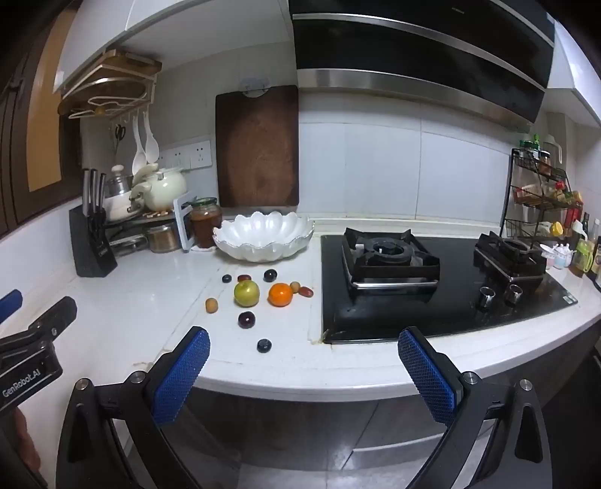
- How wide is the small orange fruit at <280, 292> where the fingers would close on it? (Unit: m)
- 0.044 meters
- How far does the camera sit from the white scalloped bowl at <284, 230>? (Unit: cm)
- 73.5 centimeters
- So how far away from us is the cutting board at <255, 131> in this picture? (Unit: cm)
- 62.6 centimeters
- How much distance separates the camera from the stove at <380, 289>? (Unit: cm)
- 45.5 centimeters
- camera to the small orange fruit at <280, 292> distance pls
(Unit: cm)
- 41.3 centimeters
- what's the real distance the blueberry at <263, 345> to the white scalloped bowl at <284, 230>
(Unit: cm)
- 46.6 centimeters
